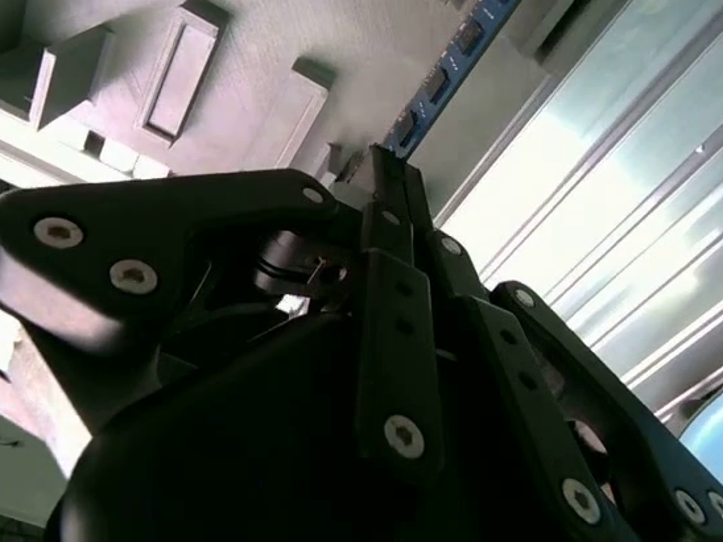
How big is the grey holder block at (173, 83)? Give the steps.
Actual size ≈ 5.9 cm
Endpoints: (153, 135), (207, 2)
Apparent size = √((207 − 153)² + (135 − 2)²) = 144 px
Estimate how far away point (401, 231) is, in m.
0.120
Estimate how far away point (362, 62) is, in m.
0.210
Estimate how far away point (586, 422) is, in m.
0.102
